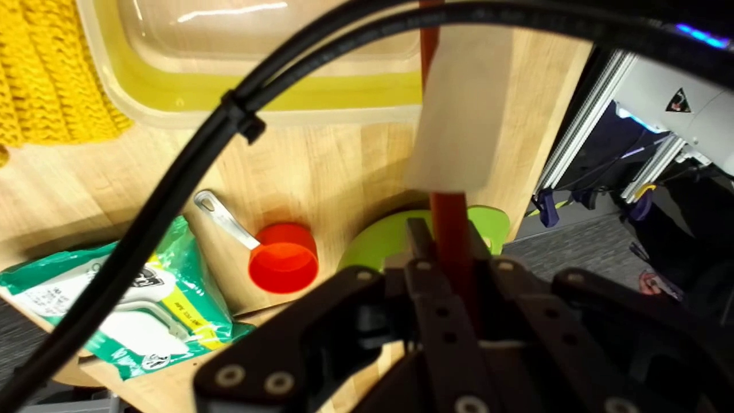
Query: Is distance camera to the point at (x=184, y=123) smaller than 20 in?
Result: yes
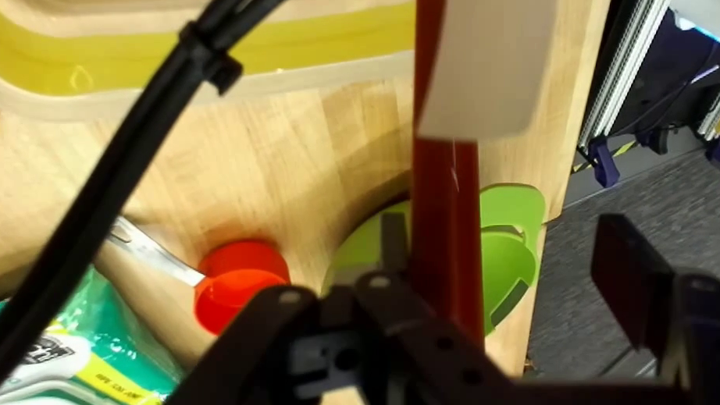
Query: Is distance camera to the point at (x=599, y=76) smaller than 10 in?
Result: no
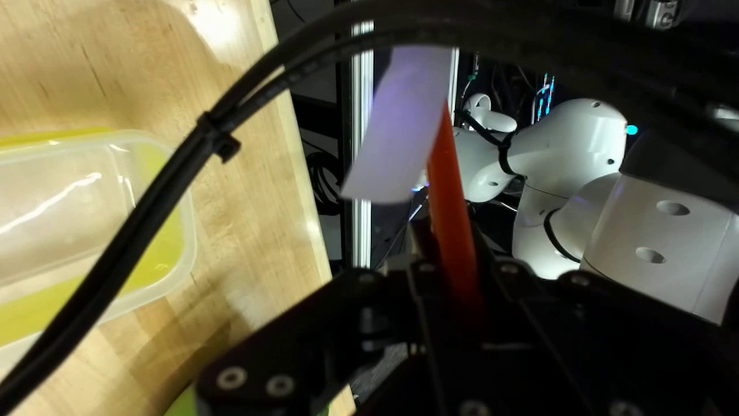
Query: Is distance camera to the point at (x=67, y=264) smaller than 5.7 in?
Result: no
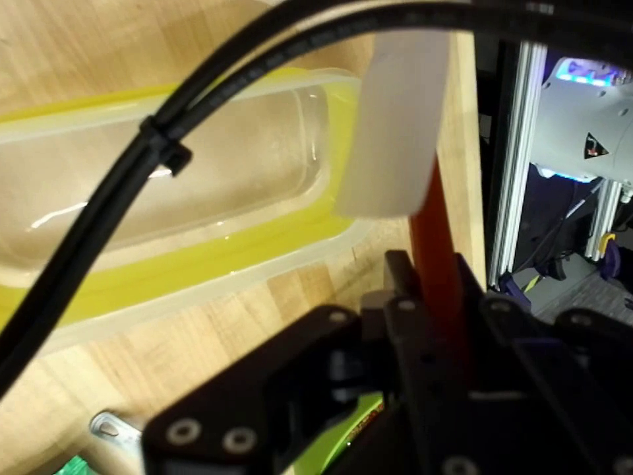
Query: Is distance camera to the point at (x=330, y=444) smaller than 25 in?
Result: yes
